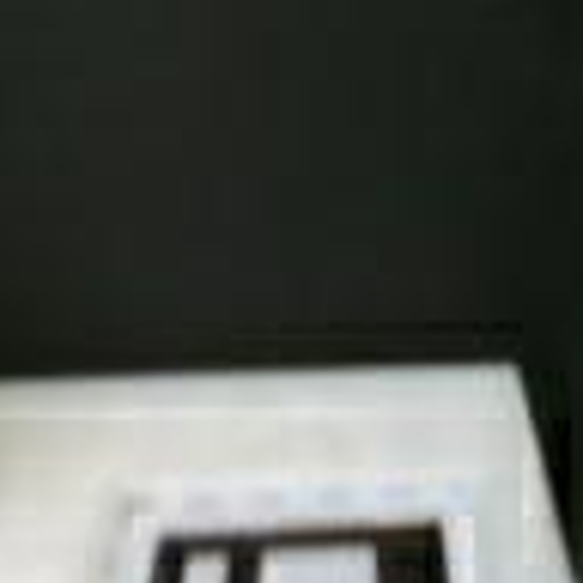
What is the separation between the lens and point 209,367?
3.38 inches

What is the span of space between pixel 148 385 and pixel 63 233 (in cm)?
1.0

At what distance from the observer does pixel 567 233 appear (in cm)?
8.3

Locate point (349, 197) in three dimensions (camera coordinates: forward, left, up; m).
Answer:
(0.083, -0.005, 0.005)

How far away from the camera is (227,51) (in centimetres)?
8.1

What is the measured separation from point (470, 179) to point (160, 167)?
0.087 ft

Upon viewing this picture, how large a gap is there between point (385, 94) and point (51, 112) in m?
0.028

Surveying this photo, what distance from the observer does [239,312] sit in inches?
3.35

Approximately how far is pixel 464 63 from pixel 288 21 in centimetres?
1.5

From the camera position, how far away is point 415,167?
0.082 metres

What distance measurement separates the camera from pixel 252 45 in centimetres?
8.1

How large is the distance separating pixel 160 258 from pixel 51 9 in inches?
0.57

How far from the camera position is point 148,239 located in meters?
0.084

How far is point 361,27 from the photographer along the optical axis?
80mm

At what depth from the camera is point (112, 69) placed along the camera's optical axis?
0.268 feet

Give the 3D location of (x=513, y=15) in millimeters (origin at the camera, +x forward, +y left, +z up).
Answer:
(80, -19, 13)

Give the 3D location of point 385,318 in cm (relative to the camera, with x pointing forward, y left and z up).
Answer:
(8.5, -0.8, -0.1)
